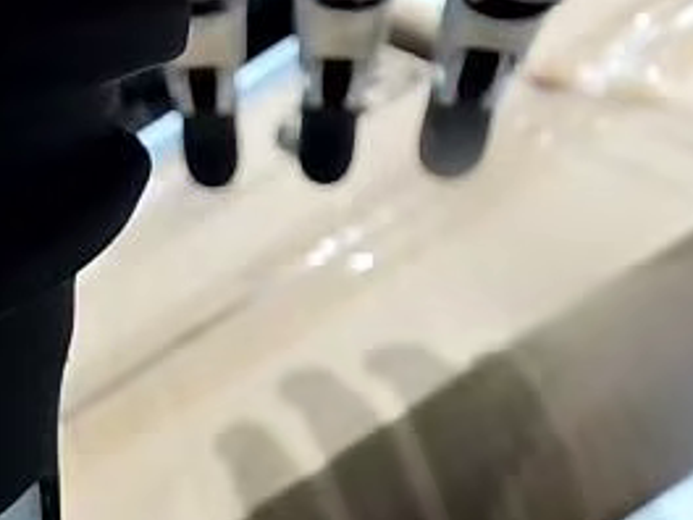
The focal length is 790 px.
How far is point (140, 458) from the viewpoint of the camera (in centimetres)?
22.0

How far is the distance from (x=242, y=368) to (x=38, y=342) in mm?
168

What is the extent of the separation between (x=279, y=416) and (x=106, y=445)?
0.055 m

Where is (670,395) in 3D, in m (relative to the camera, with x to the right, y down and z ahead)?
(0.087, 0.037, 0.234)

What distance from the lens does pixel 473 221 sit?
25.6cm

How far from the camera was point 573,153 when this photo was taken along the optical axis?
0.267 meters

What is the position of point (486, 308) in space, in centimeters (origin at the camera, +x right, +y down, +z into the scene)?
(3.7, 1.4, 22.4)

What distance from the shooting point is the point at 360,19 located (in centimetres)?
13.1

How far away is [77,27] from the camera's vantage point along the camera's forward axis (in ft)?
0.182

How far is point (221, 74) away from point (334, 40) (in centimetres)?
2.1

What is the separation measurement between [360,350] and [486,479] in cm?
4.7

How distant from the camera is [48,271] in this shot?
0.201ft

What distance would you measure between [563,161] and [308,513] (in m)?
0.138

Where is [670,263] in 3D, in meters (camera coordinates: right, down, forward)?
(0.084, 0.001, 0.225)

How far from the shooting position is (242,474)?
20.5 cm

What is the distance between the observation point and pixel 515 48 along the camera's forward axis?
132mm

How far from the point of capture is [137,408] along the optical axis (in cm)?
23.7
